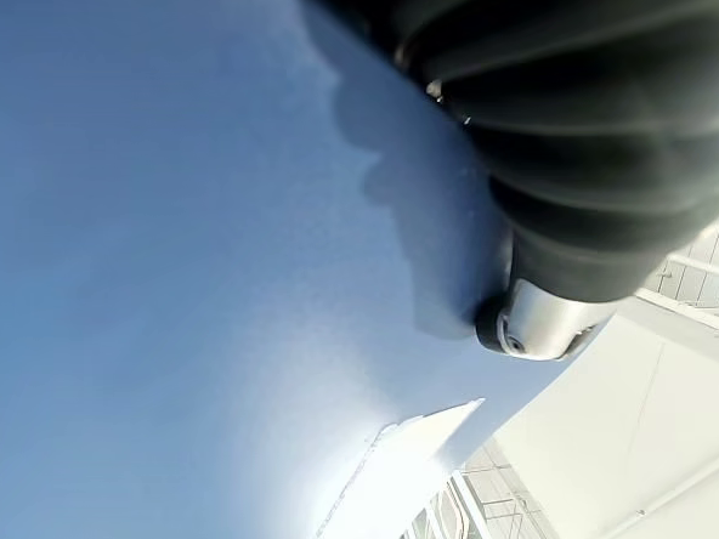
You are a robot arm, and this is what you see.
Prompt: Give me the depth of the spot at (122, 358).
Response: 7.2 cm

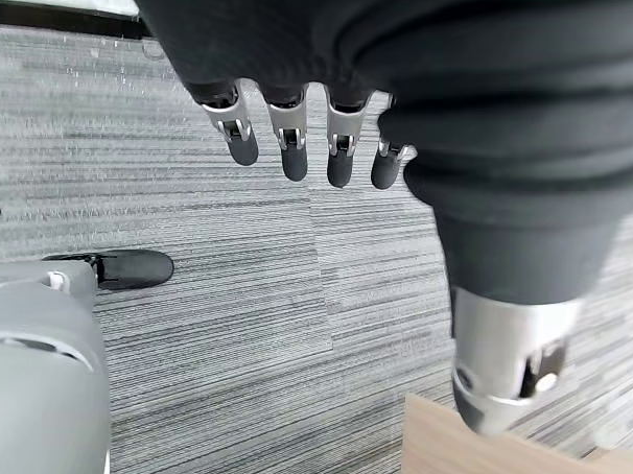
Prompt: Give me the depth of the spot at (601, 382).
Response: 98.6 cm

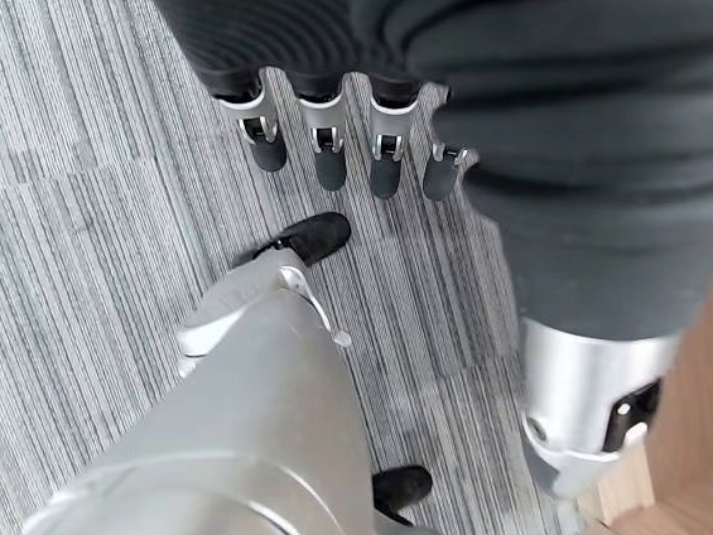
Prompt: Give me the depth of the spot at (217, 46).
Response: 8.1 cm

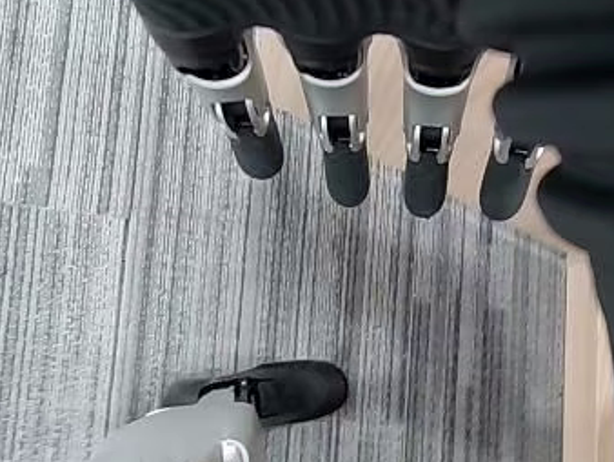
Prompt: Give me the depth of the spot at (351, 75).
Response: 15.4 cm

